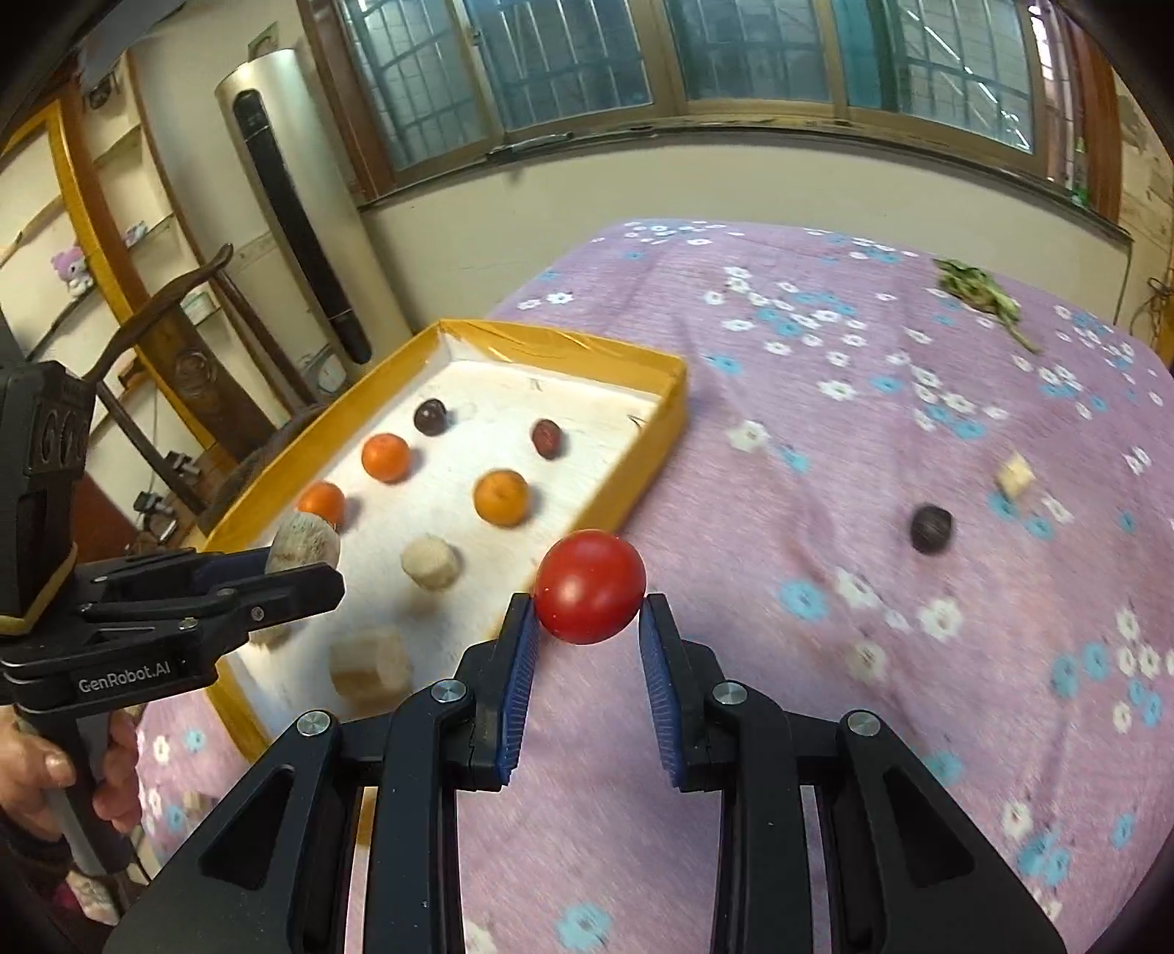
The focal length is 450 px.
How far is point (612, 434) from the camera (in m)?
0.281
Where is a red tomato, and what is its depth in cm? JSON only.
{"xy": [588, 588], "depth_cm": 10.9}
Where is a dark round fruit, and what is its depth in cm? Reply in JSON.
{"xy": [931, 528], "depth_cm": 17.0}
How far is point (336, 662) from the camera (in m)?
0.176
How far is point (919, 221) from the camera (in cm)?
73.2
